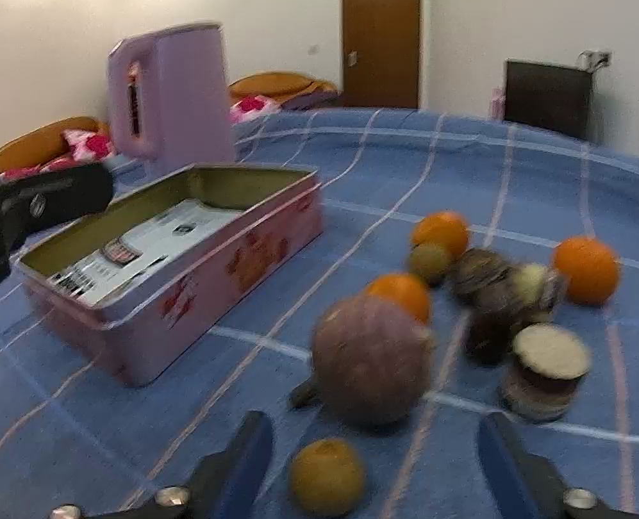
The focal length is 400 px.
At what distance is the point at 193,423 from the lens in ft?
0.50

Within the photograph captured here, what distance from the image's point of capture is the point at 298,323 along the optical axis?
0.676 ft

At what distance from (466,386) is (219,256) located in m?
0.14

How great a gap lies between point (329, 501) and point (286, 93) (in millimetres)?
4049

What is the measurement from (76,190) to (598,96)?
1.87m

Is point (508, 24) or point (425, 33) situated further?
point (425, 33)

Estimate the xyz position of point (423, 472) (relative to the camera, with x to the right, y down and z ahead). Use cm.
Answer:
(3.6, 7.6, 12.3)

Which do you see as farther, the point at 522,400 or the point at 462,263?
the point at 462,263

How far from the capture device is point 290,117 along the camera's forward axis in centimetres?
55.9

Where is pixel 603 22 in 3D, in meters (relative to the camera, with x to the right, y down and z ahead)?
(1.139, -1.093, 1.134)

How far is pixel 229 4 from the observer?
3.62 metres

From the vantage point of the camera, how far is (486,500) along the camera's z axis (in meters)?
0.11

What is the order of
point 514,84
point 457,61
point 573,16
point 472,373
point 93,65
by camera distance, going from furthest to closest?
1. point 93,65
2. point 457,61
3. point 514,84
4. point 573,16
5. point 472,373

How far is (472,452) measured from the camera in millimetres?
127

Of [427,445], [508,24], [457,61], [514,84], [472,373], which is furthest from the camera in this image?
[457,61]

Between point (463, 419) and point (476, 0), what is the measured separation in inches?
130.04

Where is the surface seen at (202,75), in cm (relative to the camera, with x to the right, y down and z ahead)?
(-16.0, -24.6, 46.7)

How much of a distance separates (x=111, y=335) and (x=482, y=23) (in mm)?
3183

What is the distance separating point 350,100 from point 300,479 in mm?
4504

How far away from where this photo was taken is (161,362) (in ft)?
0.60

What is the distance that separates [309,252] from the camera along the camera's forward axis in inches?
11.06

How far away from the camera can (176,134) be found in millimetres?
481
